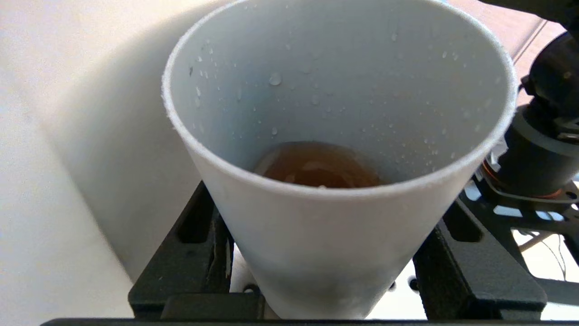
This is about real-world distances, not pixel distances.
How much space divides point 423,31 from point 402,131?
3.4 cm

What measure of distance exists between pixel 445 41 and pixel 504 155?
0.31 m

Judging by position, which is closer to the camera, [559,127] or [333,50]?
[333,50]

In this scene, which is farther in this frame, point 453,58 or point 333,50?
point 333,50

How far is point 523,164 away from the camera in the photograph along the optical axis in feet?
0.99

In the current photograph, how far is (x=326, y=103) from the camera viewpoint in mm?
119

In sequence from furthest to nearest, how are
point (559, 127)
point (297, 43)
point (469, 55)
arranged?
point (559, 127), point (297, 43), point (469, 55)

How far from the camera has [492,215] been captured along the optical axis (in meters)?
0.32

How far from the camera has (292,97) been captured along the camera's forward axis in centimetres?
11.6

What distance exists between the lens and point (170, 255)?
77 millimetres

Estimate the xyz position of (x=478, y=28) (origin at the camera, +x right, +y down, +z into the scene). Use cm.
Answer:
(4.5, -3.3, 6.9)

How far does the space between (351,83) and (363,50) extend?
0.043 feet

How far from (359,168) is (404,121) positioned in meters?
0.03

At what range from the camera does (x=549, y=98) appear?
0.892 ft

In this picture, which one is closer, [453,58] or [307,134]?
[453,58]

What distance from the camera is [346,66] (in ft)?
0.35

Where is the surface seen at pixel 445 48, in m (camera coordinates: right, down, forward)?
(0.042, -0.033, 0.081)

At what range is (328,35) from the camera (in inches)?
3.92

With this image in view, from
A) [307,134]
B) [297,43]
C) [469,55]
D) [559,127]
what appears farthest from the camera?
[559,127]

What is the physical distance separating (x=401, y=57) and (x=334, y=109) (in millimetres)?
33

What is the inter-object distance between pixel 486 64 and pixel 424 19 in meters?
0.03

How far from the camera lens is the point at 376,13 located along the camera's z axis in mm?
91

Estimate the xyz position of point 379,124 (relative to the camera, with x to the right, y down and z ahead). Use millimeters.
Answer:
(34, -16, 114)
